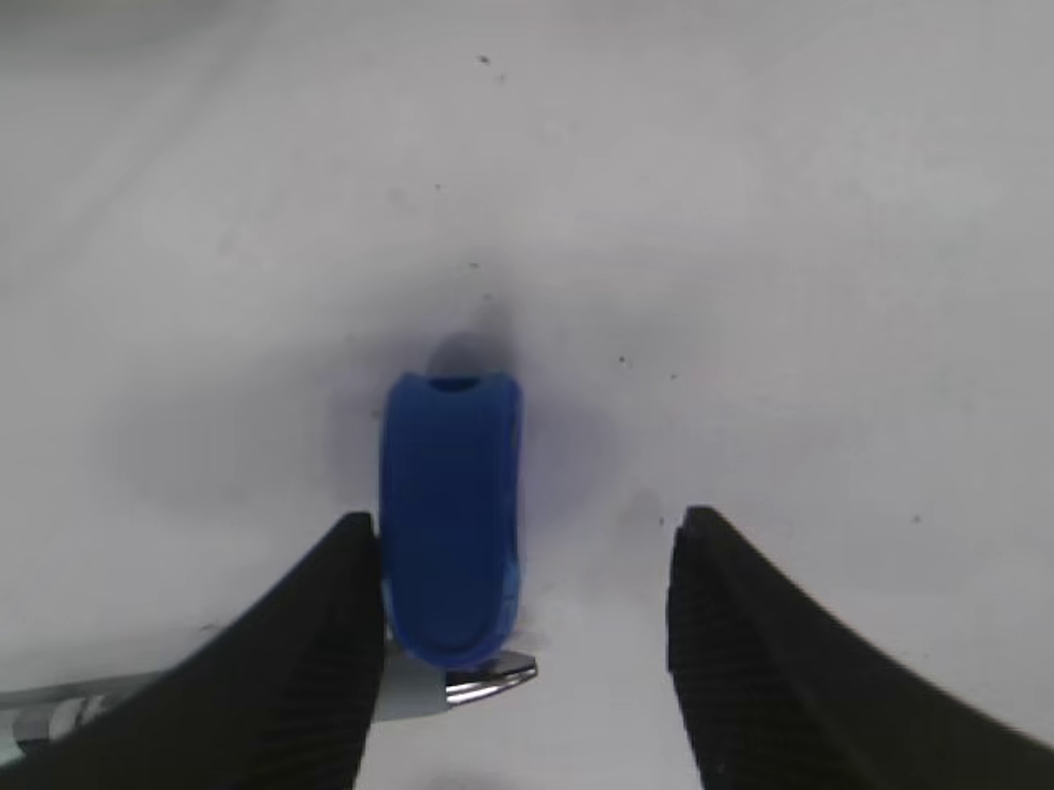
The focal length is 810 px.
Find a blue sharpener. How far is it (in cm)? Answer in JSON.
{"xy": [452, 428], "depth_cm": 11.1}
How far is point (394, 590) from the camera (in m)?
0.111
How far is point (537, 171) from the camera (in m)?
0.128
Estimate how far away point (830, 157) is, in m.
0.128
